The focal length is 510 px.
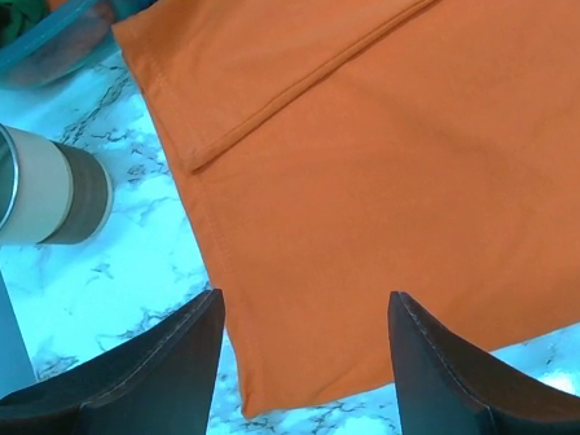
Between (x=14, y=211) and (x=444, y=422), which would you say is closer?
(x=444, y=422)

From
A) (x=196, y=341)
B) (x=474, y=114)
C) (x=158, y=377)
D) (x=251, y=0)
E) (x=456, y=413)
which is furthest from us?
(x=251, y=0)

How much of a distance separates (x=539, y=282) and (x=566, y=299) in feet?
0.052

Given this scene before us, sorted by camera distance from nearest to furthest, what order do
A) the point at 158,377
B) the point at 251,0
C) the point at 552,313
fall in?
the point at 158,377 → the point at 552,313 → the point at 251,0

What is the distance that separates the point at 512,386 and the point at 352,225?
22.2 cm

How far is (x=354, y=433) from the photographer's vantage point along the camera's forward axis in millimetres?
288

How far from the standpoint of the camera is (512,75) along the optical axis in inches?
10.65

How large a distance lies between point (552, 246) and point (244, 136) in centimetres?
19.3

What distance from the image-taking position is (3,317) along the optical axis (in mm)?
397

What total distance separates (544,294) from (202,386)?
20.4cm

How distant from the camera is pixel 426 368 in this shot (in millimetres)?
91

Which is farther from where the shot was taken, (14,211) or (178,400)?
(14,211)

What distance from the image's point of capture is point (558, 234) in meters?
0.255

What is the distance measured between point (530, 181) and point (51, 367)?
1.130 ft

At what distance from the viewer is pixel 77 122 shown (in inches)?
14.97

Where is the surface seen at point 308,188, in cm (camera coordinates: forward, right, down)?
(30.9, 1.2, -1.7)

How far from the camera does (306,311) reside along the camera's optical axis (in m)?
0.302

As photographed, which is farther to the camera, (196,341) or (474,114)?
(474,114)

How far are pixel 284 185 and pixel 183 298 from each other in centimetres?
10.1

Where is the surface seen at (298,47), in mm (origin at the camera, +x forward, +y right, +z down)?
(318, 6, -105)

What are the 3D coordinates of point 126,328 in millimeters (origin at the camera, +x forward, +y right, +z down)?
(351, -111, 76)

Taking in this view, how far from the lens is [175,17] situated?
1.106 ft

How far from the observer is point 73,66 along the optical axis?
14.18 inches
